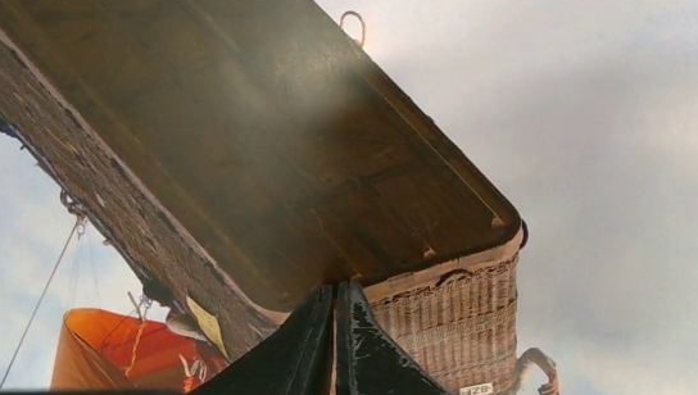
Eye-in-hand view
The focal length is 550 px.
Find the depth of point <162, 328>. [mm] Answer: 164 mm
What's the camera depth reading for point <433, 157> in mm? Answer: 133 mm
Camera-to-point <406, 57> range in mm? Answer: 133 mm
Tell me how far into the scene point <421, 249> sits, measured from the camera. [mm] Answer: 136 mm
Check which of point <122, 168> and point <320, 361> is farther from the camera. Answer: Point <122, 168>
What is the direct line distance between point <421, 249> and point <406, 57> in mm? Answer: 47 mm
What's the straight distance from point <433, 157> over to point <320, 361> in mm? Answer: 59 mm
